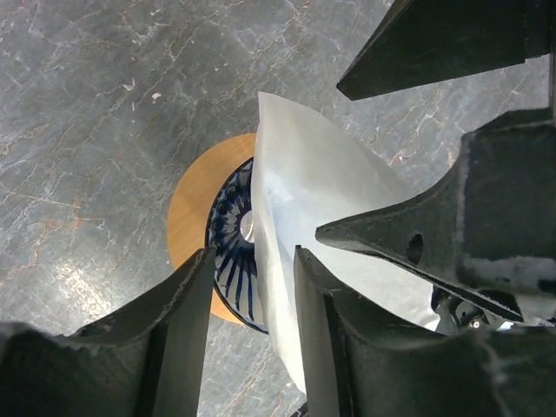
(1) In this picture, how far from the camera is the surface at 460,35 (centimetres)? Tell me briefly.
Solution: Close to 13.8 cm.
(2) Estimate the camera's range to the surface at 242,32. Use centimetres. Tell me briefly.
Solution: I'd say 36.9 cm.
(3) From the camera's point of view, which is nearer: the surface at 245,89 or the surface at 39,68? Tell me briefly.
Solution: It's the surface at 39,68.
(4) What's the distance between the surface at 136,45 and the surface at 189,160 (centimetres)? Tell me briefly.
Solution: approx 11.4 cm
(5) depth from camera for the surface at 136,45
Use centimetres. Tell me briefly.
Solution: 33.4 cm or so.
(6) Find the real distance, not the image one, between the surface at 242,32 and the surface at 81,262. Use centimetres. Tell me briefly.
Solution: My estimate is 26.8 cm.
